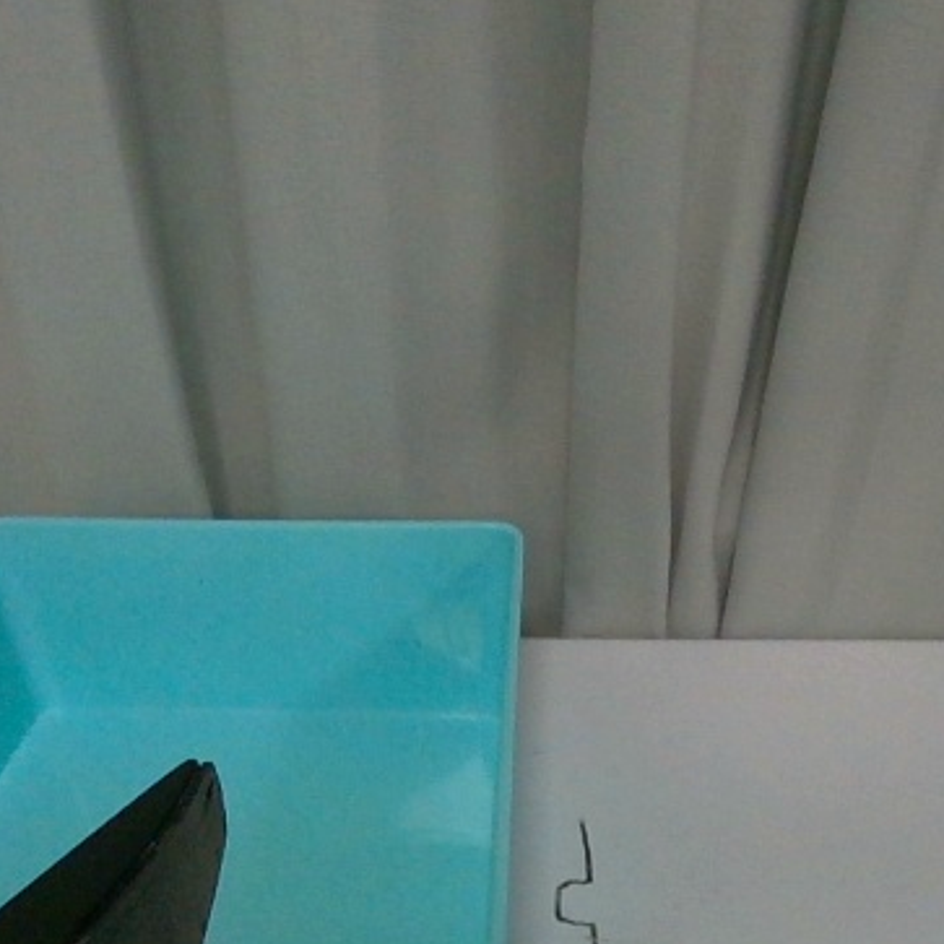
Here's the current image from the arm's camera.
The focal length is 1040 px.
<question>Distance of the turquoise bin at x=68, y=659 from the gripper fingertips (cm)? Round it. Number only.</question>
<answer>44</answer>
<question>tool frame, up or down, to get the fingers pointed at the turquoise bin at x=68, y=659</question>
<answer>down</answer>
